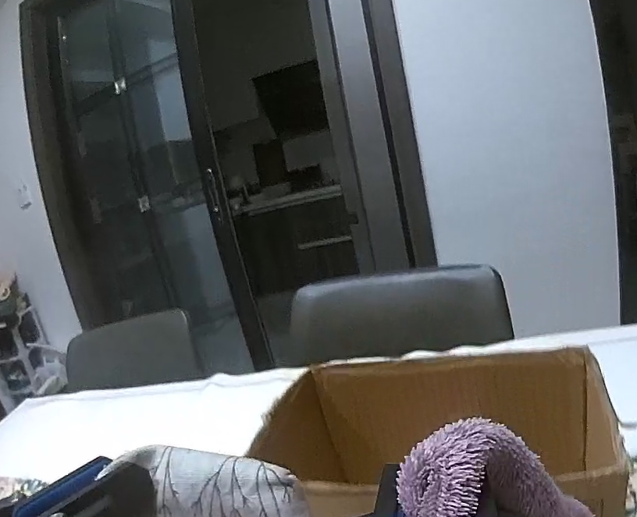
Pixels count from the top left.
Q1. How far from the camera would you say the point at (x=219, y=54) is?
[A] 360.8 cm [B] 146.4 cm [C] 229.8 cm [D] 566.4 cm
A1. A

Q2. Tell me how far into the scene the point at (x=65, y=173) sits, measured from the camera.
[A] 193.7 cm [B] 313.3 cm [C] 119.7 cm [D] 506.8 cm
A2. A

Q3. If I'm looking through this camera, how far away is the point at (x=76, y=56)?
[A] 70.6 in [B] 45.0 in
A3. A

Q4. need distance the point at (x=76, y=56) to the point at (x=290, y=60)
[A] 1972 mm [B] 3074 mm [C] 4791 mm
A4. A

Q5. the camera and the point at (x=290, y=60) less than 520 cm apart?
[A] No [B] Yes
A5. B

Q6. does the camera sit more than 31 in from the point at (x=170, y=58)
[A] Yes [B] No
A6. A

